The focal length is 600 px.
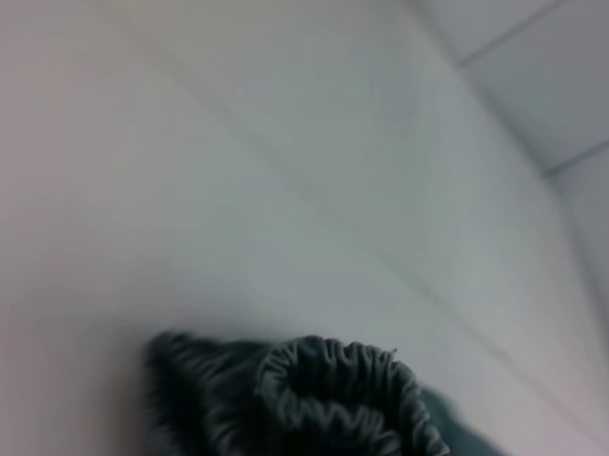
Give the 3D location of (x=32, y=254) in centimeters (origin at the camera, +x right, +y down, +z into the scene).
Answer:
(-10.2, 1.0, 22.6)

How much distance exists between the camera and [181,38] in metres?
0.384

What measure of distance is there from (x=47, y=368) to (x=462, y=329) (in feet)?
1.250

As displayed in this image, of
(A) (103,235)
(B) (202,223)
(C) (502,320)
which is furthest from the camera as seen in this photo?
(C) (502,320)

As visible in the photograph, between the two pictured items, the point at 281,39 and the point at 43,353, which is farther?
the point at 281,39

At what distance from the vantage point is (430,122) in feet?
2.361

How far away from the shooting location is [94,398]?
8.44 inches

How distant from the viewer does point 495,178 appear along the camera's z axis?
84.0cm

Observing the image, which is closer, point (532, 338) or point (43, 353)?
point (43, 353)

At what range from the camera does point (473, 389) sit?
0.482m

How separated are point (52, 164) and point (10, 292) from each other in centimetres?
6.5

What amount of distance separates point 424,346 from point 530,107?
64.0 cm

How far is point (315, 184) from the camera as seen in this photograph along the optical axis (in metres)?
0.429

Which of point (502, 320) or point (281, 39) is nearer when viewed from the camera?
point (281, 39)

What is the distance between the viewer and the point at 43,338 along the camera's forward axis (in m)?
0.213

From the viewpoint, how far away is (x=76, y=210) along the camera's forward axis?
25.3cm

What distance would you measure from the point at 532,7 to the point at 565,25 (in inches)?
2.28

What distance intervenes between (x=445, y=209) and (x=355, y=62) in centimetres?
17.3

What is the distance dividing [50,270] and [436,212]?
1.401 ft

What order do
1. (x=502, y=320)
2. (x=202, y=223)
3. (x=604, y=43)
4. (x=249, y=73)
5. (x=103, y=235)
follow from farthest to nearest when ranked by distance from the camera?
1. (x=604, y=43)
2. (x=502, y=320)
3. (x=249, y=73)
4. (x=202, y=223)
5. (x=103, y=235)

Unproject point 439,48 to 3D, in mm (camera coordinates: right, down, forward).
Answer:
(196, -262, 889)

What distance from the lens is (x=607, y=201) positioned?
1032mm

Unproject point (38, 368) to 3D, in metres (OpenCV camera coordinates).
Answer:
(-0.091, 0.048, 0.207)
